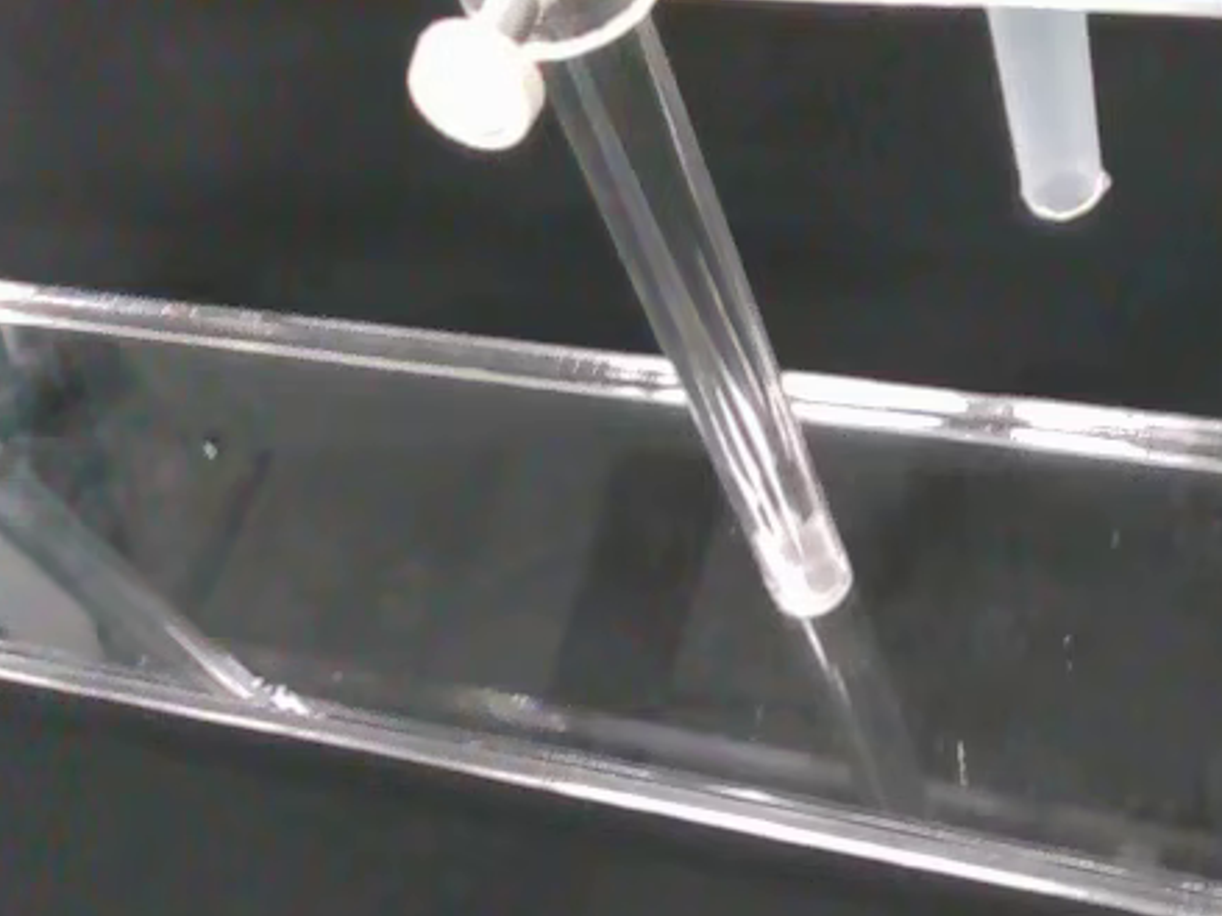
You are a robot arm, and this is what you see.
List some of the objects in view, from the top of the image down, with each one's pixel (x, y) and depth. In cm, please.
1. translucent plastic tube: [1045, 70]; 19.3 cm
2. translucent plastic tube: [619, 107]; 21.6 cm

